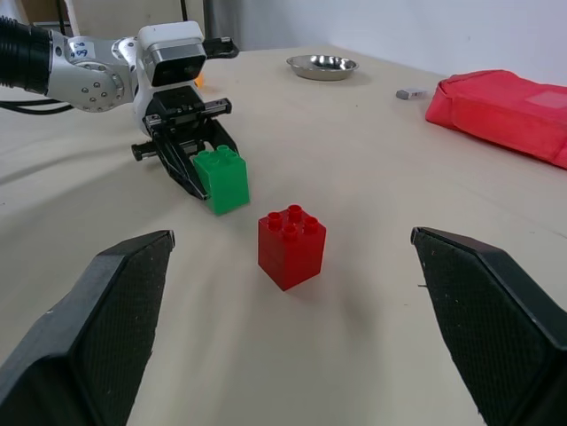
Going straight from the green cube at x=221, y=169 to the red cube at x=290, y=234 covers four inches.
